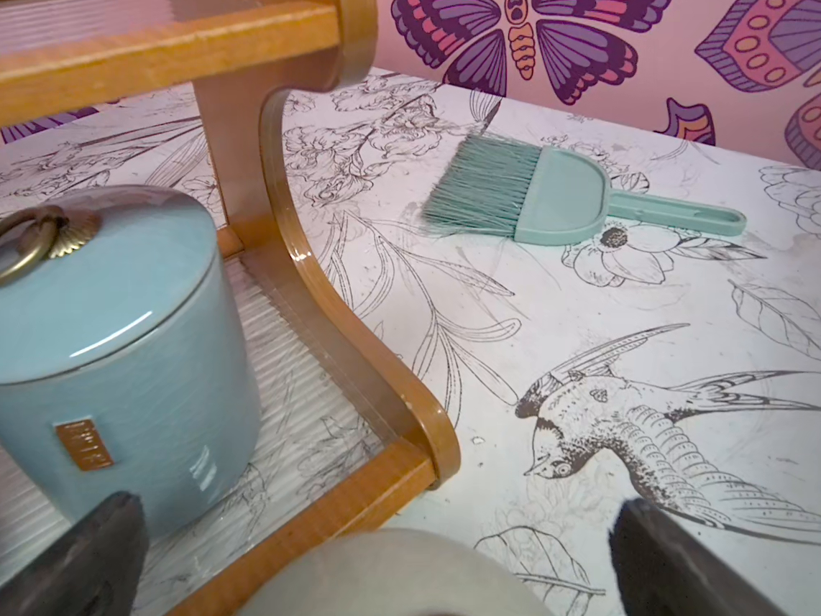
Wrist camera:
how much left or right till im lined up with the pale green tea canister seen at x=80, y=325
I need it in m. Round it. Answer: Close to 0.08 meters to the left.
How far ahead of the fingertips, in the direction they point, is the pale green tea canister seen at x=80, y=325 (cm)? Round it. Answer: 4 centimeters along the approach axis.
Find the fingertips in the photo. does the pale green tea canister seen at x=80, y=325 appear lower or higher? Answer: In the photo, the pale green tea canister seen at x=80, y=325 appears higher than the fingertips.
